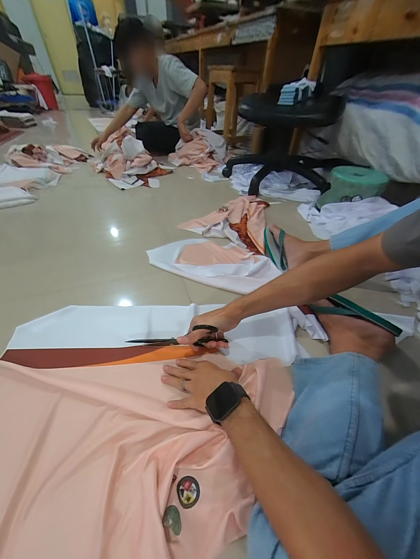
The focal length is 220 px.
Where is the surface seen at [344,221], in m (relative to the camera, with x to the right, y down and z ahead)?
(0.582, -0.251, 0.951)

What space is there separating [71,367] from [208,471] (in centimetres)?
34.6

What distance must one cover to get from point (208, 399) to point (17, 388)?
42.0 centimetres

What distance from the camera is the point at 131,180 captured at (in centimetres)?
129.5

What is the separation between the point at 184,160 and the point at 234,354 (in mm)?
1506

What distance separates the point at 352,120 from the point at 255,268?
3.738 ft

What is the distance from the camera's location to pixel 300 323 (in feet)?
1.88

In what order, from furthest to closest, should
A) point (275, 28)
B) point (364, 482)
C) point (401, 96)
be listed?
point (275, 28) → point (401, 96) → point (364, 482)

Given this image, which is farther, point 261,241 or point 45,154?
point 45,154

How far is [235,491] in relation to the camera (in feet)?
1.09

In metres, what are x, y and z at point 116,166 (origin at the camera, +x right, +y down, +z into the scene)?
(-0.570, -0.687, 1.332)

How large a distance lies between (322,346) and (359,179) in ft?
2.78

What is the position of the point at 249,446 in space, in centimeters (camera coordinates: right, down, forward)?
(5.0, 20.8, 27.3)

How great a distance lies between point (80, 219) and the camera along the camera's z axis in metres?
1.23

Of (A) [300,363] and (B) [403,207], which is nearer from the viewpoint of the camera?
(A) [300,363]

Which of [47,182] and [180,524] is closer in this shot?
[180,524]

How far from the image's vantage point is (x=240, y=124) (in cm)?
202.9

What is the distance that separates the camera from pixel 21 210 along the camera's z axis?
1102 millimetres

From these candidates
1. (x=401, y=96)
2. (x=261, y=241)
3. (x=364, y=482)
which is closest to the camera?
(x=364, y=482)

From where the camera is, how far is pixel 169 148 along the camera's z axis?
6.254 ft

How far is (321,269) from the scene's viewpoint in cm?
38.7

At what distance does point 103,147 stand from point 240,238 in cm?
170.3

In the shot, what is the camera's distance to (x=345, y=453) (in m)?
0.30
